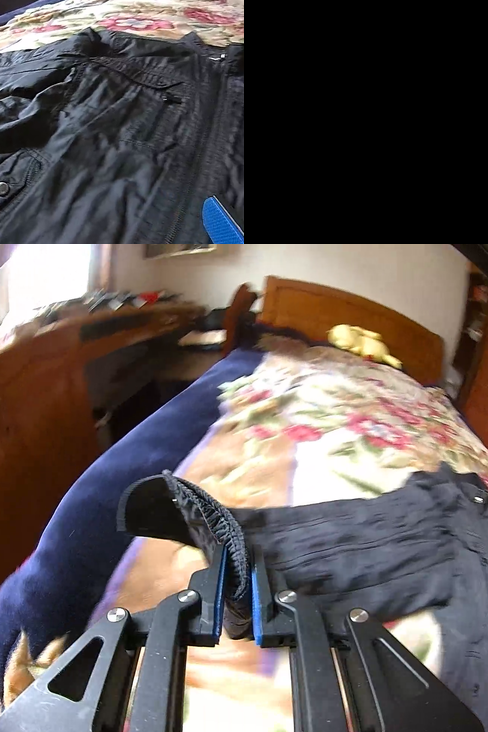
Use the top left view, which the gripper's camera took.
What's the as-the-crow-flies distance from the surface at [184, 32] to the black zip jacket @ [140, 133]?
I get 0.420 metres.
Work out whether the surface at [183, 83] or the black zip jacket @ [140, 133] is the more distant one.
The surface at [183, 83] is the more distant one.
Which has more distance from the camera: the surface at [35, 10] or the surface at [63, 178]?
The surface at [35, 10] is the farther one.
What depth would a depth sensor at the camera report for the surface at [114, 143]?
It's about 0.270 metres away.
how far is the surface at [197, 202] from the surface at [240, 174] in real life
It comes to 0.067 metres.
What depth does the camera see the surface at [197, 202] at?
Looks like 0.211 metres.
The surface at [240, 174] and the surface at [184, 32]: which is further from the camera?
The surface at [184, 32] sits farther back.
